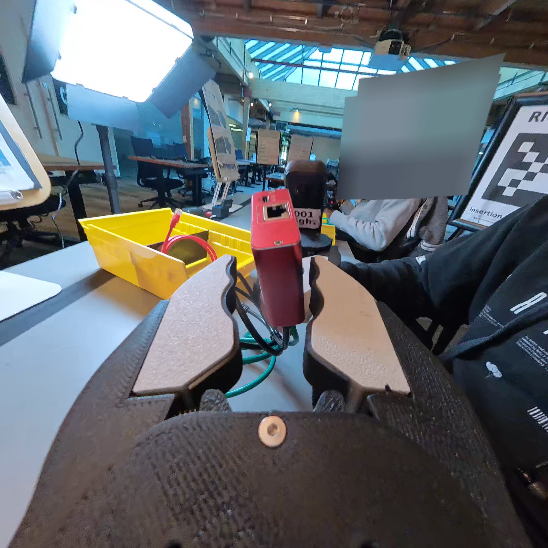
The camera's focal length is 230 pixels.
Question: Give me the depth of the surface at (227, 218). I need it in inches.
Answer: 43.1 inches

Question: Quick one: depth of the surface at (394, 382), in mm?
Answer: 64 millimeters

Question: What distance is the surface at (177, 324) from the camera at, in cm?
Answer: 8.1 centimeters

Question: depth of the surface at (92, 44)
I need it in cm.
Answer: 46.4 centimeters

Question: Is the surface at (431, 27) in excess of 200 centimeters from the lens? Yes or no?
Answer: yes

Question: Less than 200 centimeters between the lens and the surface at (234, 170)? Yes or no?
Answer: yes

